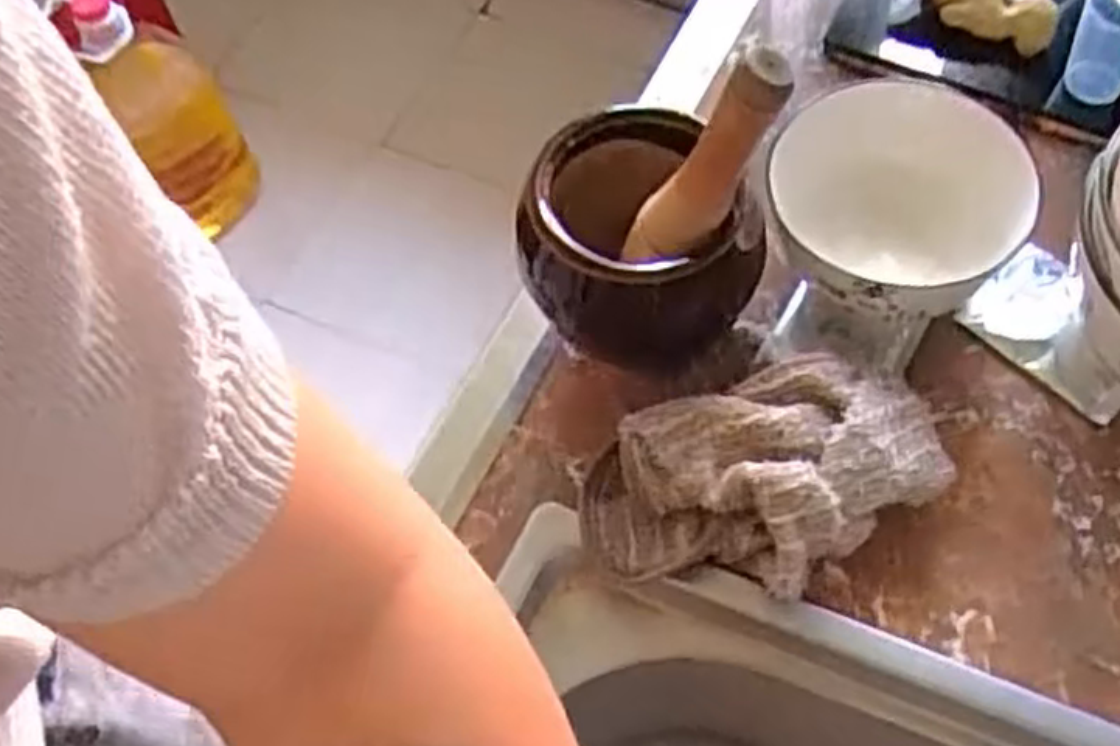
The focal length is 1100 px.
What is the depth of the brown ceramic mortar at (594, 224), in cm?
50.0
